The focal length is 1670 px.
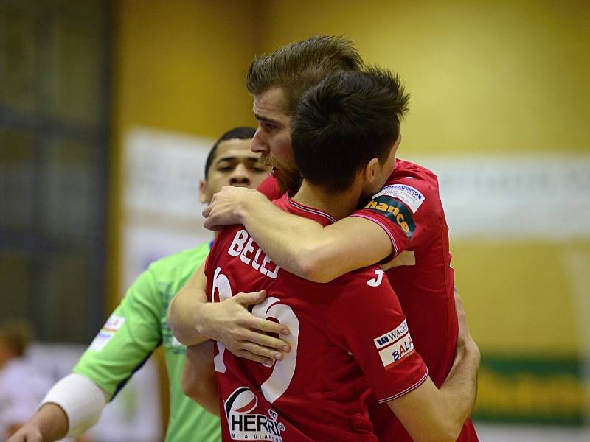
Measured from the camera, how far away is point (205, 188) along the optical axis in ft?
19.8

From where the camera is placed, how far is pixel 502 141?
54.4 feet

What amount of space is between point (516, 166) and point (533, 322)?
158cm

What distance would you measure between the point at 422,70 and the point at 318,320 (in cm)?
1394

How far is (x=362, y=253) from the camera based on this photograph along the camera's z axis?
322 cm

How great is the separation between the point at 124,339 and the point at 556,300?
34.8 ft

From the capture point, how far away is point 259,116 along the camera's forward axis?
3.90 metres

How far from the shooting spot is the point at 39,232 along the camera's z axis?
665 inches

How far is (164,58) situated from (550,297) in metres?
5.02

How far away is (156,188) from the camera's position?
17.4 meters

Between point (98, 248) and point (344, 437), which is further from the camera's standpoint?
point (98, 248)

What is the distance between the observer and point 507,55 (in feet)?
54.9

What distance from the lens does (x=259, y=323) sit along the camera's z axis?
11.0ft

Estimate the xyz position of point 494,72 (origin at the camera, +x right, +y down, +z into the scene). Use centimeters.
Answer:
(200, -149, 1673)

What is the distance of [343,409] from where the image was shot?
3352 millimetres

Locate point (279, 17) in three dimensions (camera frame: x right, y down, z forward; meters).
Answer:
(-0.17, -2.32, 18.92)

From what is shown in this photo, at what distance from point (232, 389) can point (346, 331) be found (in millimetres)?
507

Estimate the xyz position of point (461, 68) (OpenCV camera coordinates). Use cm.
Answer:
(169, -155, 1689)

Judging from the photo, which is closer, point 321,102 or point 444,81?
point 321,102

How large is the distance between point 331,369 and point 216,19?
52.6 ft
